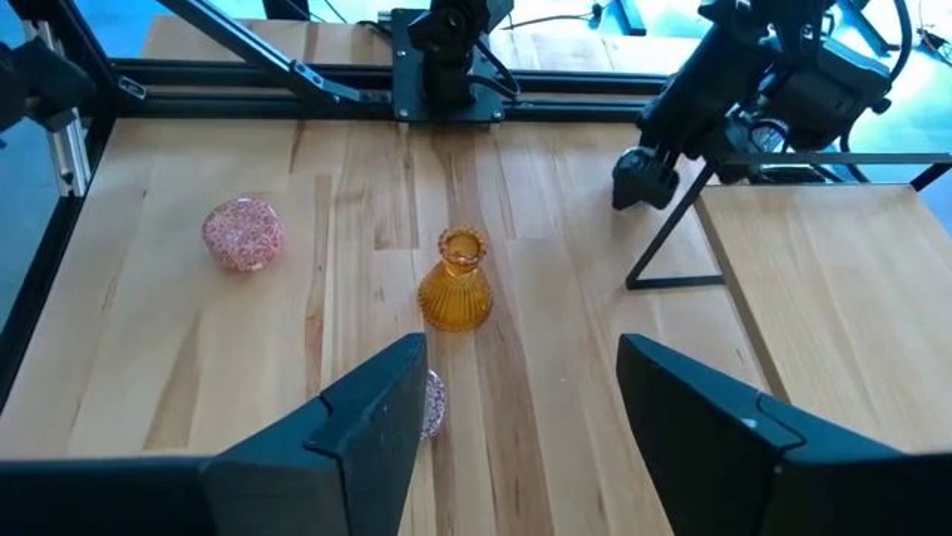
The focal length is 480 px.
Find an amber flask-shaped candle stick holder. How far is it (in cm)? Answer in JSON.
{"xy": [454, 297], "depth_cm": 41.9}
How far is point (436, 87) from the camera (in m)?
0.541
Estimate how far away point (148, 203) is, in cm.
46.5
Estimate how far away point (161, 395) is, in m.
0.376
